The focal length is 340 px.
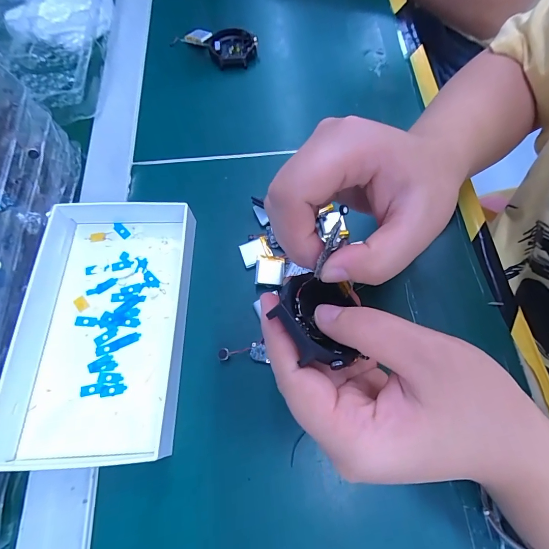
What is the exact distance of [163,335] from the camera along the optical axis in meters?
0.259

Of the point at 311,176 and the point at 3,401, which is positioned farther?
the point at 3,401

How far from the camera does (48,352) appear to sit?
0.261 metres

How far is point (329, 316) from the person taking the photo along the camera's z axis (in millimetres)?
155

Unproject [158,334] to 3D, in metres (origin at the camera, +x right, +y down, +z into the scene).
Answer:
(-0.081, 0.042, 0.260)

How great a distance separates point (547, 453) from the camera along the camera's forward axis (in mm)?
133

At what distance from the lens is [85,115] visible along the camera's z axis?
1.109 feet

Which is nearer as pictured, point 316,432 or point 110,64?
point 316,432

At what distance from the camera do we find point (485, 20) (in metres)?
0.368

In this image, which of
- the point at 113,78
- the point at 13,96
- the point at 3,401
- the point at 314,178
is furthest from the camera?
the point at 113,78

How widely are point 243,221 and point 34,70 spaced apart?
26.1cm

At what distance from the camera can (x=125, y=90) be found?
36.0 cm

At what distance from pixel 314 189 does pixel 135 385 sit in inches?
7.49

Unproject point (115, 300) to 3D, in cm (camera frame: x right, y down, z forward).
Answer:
(-11.5, 1.9, 27.3)

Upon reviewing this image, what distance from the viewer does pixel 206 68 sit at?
0.387 metres

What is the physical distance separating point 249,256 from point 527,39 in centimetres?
27.2

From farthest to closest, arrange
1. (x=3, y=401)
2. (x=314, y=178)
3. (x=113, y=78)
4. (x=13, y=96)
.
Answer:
(x=113, y=78), (x=13, y=96), (x=3, y=401), (x=314, y=178)

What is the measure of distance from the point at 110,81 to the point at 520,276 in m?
0.429

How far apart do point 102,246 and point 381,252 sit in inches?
9.17

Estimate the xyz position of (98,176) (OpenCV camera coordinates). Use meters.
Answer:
(-0.152, -0.088, 0.323)

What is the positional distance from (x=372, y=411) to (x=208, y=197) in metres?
0.233

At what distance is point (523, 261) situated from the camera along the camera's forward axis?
27.5 centimetres

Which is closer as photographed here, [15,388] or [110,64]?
[15,388]
